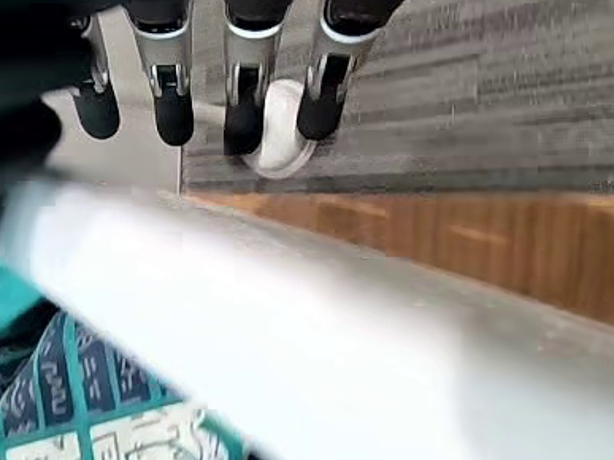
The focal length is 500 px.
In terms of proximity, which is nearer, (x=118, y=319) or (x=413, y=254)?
(x=118, y=319)

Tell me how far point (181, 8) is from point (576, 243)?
0.374ft

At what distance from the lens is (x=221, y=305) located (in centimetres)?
6.5

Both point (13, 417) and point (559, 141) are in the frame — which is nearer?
point (13, 417)

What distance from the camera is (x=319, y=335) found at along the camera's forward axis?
0.060m

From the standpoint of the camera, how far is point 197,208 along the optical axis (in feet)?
0.254

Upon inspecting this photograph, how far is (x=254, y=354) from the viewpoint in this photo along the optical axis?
0.062m

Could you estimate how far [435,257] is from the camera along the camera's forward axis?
160mm

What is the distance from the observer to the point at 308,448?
6.1 centimetres

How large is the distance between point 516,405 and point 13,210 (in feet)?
0.243

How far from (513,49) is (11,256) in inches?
23.90

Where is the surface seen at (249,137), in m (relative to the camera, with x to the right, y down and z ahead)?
(-0.022, -0.035, 0.190)

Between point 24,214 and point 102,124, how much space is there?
0.316 feet

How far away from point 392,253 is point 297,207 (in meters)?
0.038

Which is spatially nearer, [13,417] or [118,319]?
[118,319]

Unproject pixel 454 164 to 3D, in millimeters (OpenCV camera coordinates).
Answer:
(162, -74, 619)

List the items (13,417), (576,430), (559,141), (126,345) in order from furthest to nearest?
(559,141) → (13,417) → (126,345) → (576,430)

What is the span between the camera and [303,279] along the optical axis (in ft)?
0.207

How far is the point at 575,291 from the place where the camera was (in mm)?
144

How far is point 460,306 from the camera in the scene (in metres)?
0.061

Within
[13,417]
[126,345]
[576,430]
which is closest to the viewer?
[576,430]

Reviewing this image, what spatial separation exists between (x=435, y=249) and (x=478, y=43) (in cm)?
51.6

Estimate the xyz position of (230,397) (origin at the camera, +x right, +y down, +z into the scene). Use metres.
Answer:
(-0.010, 0.022, 0.065)
